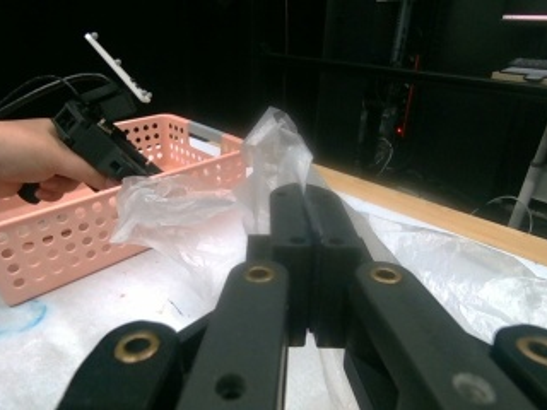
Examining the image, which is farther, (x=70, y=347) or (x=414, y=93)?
(x=414, y=93)

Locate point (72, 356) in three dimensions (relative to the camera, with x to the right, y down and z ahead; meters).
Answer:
(-0.148, 0.112, 0.270)

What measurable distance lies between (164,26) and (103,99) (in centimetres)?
103.0

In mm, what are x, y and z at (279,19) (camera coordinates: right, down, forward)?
(23, -697, 1391)

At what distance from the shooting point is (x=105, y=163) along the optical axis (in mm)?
344

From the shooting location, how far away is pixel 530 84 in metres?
0.92

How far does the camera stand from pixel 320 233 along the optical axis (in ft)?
0.28

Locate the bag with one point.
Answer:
(277, 146)

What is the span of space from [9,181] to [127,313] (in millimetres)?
170

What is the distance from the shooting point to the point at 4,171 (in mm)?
323

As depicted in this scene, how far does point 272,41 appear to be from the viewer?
55.39 inches

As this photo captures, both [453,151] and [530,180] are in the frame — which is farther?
[453,151]

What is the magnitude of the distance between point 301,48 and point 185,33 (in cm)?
45.1

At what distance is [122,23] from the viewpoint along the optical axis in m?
1.10

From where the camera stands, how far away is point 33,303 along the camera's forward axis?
31.5cm

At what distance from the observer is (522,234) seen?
17.72 inches

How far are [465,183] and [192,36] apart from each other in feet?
4.35
